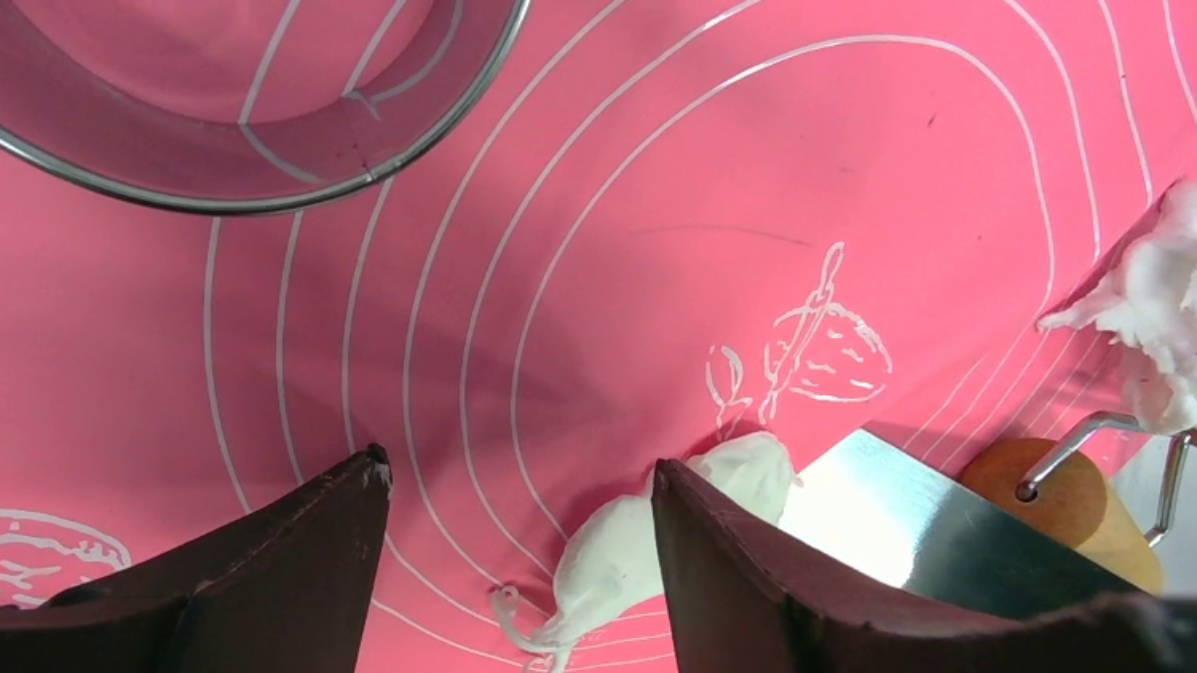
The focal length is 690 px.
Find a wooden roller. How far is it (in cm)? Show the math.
Location: (1078, 514)
Edges: (1057, 539), (1097, 470)
Apparent span = √((1097 - 1057)² + (539 - 470)²) = 80 px
Actual span ≈ 2.4 cm
Distance = focal length × actual span / apparent span = 690 × 2.4 / 80 = 20.7 cm
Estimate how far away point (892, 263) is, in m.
0.165
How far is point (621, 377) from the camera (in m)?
0.159
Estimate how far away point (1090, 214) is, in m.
0.178
